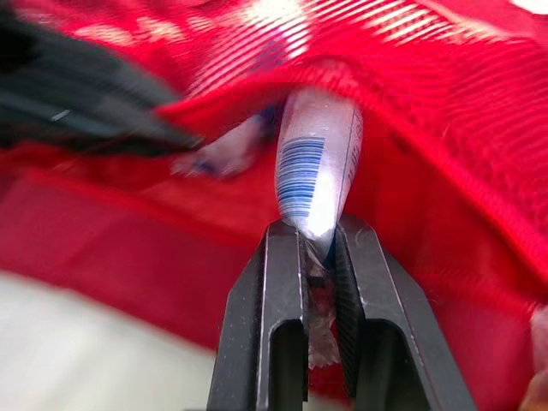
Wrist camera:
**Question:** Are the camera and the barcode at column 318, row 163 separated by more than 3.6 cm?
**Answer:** yes

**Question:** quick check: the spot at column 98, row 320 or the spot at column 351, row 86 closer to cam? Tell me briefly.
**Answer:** Should be the spot at column 351, row 86.

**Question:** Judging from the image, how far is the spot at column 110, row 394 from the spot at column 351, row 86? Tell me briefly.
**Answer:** I get 11.8 cm.

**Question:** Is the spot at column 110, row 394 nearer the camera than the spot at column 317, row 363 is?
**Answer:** no

